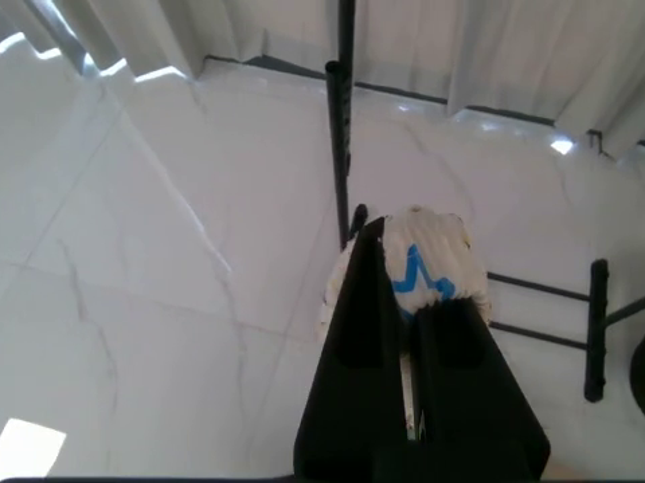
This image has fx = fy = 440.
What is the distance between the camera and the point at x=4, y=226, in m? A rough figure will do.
1.38 metres or so.
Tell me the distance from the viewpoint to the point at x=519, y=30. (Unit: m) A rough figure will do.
Approximately 1.22 metres.
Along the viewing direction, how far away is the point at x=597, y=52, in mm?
Close to 1193 millimetres.
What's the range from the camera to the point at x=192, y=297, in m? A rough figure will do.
Its depth is about 1.25 metres.
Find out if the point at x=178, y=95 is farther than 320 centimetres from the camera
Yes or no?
No
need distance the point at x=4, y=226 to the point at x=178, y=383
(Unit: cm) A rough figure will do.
My estimate is 75 centimetres.
